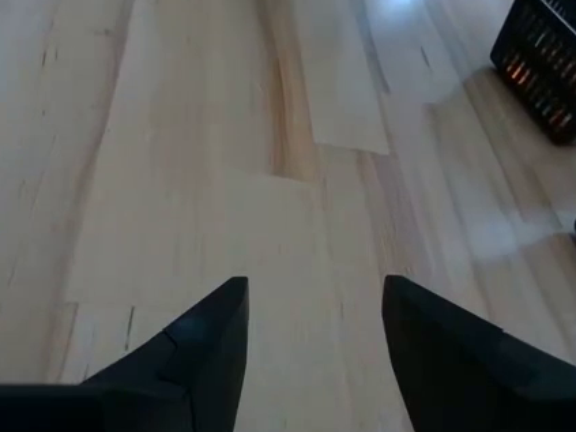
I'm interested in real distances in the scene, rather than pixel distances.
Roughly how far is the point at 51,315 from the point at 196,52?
149mm

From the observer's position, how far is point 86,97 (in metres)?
0.182

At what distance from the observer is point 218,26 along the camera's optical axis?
242 mm

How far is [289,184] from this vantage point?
19.0cm

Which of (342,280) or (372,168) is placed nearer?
(342,280)

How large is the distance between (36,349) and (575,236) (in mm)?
251

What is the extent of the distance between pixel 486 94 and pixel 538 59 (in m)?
0.035

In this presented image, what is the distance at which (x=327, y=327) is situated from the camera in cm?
15.7

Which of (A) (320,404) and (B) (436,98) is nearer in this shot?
(A) (320,404)

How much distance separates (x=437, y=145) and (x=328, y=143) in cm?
6.8

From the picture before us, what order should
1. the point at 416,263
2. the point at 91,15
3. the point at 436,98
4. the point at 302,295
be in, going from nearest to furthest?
1. the point at 302,295
2. the point at 416,263
3. the point at 91,15
4. the point at 436,98

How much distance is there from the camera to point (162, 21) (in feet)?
0.750

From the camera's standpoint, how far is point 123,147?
173 mm

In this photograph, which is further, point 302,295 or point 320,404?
point 302,295

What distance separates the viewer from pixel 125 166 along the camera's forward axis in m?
0.169

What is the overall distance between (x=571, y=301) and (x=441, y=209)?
0.235 ft

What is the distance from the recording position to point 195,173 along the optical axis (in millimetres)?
178

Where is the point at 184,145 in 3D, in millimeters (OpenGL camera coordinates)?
(-44, 30, -185)

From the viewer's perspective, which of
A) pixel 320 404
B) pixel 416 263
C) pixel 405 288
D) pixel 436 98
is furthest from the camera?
pixel 436 98

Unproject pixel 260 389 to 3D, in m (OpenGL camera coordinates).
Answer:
(-0.009, -0.054, -0.137)

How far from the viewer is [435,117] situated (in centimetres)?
25.8

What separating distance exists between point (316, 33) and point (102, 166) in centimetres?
16.6

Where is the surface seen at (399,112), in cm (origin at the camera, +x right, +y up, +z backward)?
(6.3, 5.8, -25.0)
